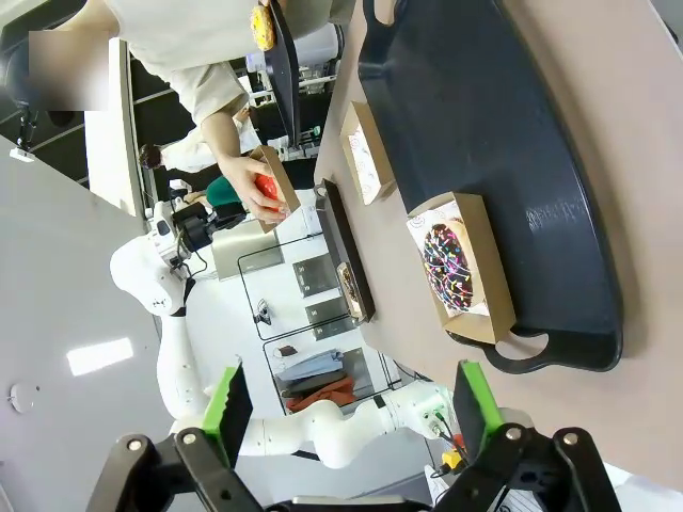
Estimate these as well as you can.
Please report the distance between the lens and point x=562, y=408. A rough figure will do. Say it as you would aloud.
One foot.
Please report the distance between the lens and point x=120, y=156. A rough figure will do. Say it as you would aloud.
Thirteen feet.
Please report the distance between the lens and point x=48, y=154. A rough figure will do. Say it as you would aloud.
Twelve feet.
